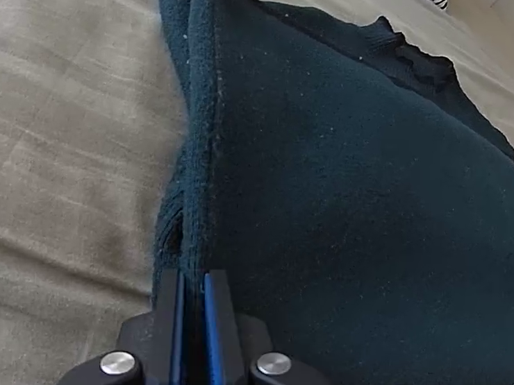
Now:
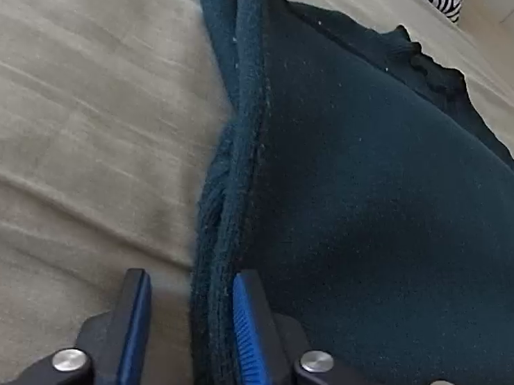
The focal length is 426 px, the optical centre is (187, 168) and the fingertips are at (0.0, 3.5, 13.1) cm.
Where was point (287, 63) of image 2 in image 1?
[245, 54]
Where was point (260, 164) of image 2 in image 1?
[217, 156]
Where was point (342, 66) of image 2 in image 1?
[311, 57]
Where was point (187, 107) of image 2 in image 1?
[143, 124]
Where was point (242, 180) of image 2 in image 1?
[200, 173]
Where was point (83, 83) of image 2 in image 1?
[29, 111]
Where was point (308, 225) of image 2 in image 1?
[275, 220]
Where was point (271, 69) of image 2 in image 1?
[225, 60]
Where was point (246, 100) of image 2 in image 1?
[197, 94]
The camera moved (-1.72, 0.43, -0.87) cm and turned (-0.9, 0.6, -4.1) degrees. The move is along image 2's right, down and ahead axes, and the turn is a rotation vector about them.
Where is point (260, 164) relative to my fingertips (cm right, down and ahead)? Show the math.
Same point in image 1: (217, 156)
Lens distortion: small
Corrected for the turn = (217, 156) rotated by (0.9, -0.6, 4.1) degrees = (214, 151)
Shift in x = 214 - 260 = -46 px
Pixels from centre = 214 - 187 = 27 px
Depth = (focal length × move right - pixels from centre × move ahead) / shift = (426 × (-1.72) - 27 × (-0.87)) / (-46) = (-732.72 - (-23.49)) / (-46) = -709.23 / (-46) = 15.4 cm
Right of the camera = (x - centre x) × depth / focal length = (260 - 187) × 15.4 / 426 = 2.6 cm
Down from the camera = (y - centre y) × depth / focal length = (164 - 168) × 15.4 / 426 = -0.1 cm
From the fingertips = (right, down, depth) - fingertips = (2.6, -0.1, 15.4) - (0.0, 3.5, 13.1) = (2.6, -3.6, 2.3) cm
Between the fingers? no
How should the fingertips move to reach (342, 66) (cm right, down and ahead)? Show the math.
Same point in image 1: (311, 57)
Lens distortion: too large to triangulate
Estimated depth ≈ 23.9 cm
Right of the camera ≈ 9.3 cm
Down from the camera ≈ -6.1 cm
From the fingertips = (right, down, depth) - fingertips = (9.3, -6.1, 23.9) - (0.0, 3.5, 13.1) = (9.3, -9.6, 10.8) cm
Between the fingers? no
